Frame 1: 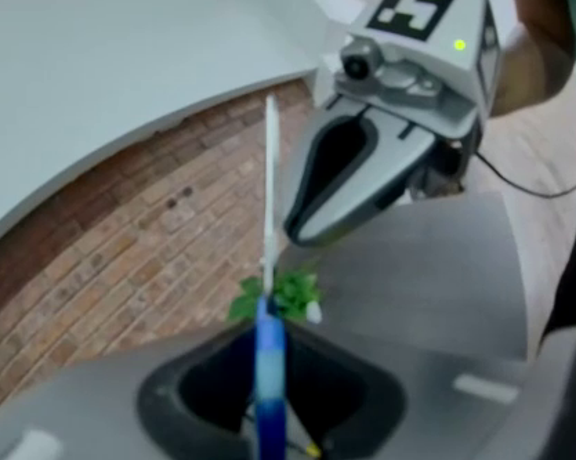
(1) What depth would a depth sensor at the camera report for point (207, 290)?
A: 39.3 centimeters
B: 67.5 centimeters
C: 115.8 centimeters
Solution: B
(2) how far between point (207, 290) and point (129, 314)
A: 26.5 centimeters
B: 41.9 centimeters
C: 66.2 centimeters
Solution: A
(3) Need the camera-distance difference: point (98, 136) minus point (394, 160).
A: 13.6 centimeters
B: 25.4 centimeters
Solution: B
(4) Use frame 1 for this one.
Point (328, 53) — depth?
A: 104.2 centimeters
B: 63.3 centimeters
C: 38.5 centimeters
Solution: A
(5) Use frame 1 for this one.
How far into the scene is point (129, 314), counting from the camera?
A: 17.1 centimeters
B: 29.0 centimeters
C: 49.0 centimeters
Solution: C
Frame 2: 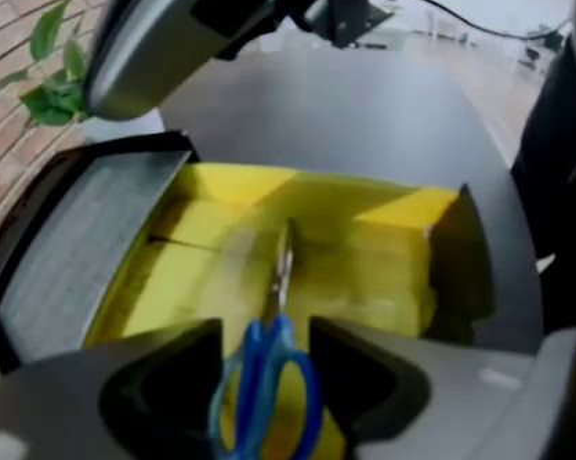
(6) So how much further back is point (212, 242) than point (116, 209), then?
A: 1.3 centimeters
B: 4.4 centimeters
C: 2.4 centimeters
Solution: B
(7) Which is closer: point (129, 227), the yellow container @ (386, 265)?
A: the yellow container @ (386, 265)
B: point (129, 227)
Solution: B
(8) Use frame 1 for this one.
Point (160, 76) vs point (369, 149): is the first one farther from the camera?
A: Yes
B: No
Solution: A
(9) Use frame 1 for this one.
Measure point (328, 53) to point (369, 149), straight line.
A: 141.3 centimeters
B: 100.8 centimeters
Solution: A
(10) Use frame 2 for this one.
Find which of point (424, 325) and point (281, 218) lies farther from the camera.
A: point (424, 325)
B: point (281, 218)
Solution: B
